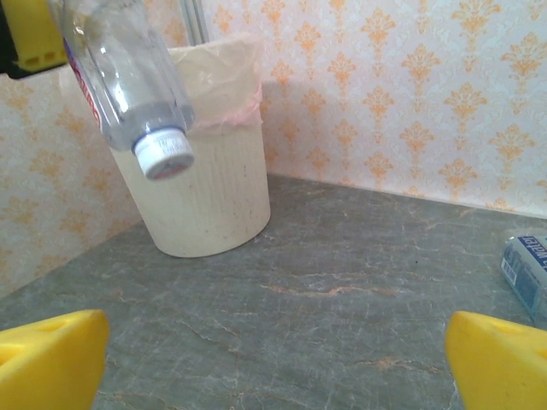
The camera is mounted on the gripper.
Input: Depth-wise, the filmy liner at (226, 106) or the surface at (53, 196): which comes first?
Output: The filmy liner at (226, 106).
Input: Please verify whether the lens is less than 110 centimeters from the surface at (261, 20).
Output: yes
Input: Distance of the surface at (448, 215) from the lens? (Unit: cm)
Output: 53.1 centimeters from the camera.
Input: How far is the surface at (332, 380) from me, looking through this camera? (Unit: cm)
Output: 31.6 centimeters from the camera.
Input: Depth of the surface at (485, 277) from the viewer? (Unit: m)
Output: I'd estimate 0.403 meters.
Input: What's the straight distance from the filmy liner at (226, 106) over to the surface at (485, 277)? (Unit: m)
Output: My estimate is 0.387 meters.
